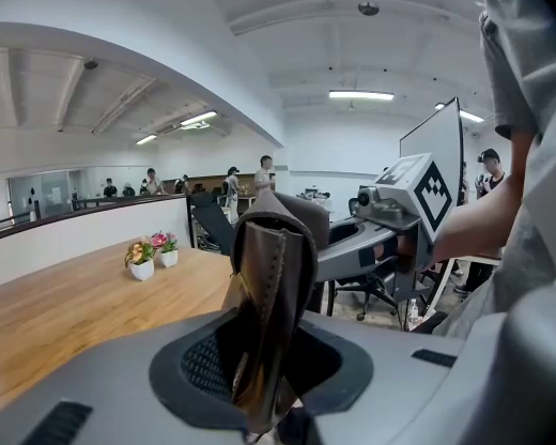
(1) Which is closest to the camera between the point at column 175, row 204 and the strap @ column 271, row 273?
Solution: the strap @ column 271, row 273
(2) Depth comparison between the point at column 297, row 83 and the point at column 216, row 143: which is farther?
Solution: the point at column 216, row 143
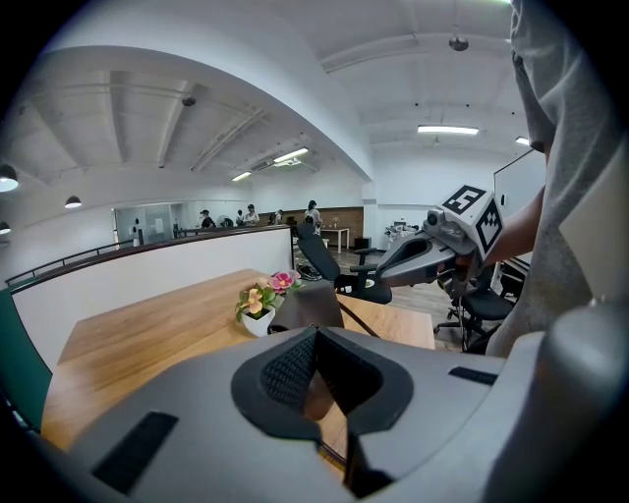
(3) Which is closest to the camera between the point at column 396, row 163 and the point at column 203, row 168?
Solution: the point at column 396, row 163
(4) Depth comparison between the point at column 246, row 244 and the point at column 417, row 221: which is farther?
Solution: the point at column 417, row 221
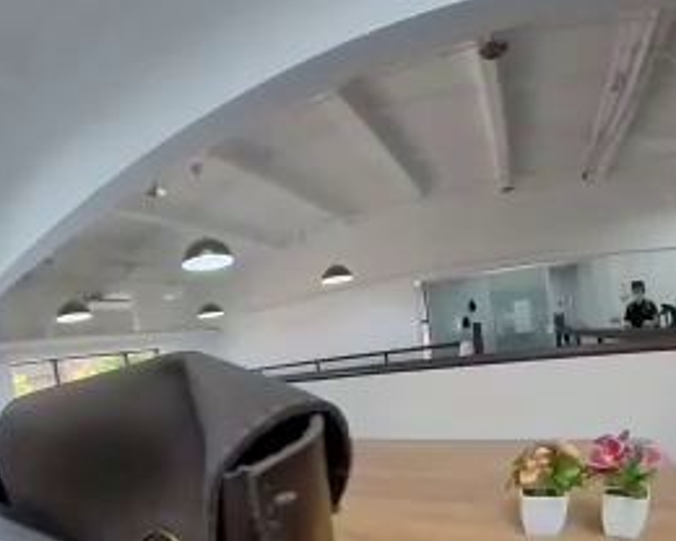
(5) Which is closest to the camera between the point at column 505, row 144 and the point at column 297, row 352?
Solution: the point at column 505, row 144
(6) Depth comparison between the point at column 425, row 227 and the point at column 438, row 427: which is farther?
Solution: the point at column 425, row 227
